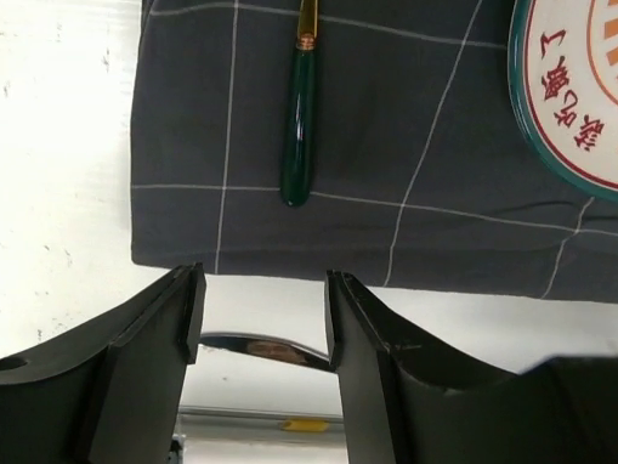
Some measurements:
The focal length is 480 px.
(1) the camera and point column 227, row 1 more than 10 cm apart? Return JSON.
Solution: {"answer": true}
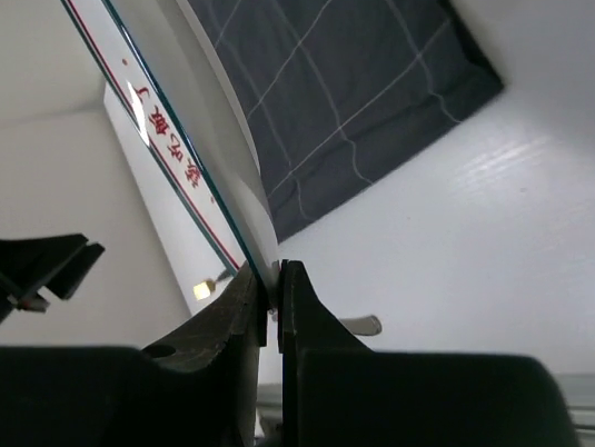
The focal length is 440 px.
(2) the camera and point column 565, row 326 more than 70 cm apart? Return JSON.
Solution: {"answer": false}
